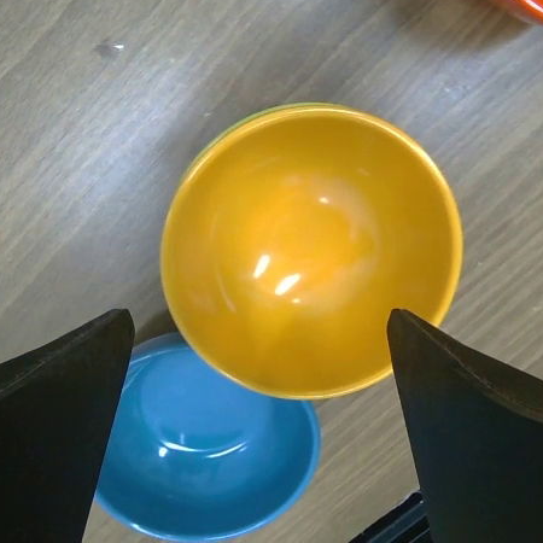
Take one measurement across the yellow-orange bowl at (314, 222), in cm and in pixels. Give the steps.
Actual span: about 11.0 cm
Opposite edges: (202, 356), (416, 142)
Span in the image = sqrt((416 - 202)^2 + (356 - 142)^2) = 303 px
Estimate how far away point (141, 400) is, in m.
0.252
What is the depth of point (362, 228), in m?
0.209
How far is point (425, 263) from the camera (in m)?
0.191
